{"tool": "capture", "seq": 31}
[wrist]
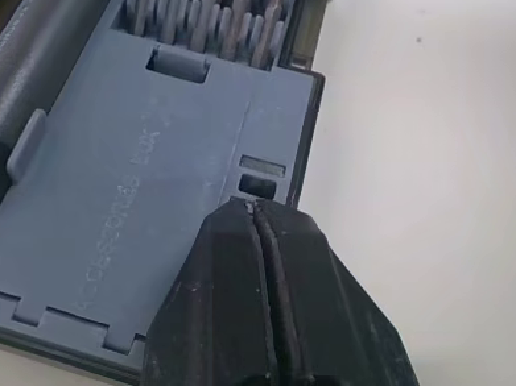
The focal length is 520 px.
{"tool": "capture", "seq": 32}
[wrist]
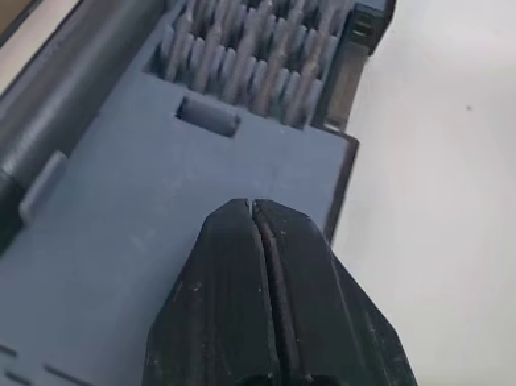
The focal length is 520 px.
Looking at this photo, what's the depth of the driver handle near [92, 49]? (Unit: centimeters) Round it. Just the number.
12
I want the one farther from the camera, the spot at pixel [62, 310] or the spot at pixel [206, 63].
spot at pixel [206, 63]
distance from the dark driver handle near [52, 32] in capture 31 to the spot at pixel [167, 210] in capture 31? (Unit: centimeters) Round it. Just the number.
5
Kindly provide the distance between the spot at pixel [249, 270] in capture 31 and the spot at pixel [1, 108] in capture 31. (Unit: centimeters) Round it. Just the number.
6
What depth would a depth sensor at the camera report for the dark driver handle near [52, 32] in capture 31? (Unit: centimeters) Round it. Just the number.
11
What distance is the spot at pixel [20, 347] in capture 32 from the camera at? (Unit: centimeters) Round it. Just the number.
9
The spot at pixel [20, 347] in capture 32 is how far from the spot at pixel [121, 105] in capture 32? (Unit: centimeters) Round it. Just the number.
6
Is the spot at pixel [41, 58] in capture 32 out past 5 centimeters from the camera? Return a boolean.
true
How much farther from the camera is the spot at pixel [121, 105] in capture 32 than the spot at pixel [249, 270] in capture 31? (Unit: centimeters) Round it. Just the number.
5
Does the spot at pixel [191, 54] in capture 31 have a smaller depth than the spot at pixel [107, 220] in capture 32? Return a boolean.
false
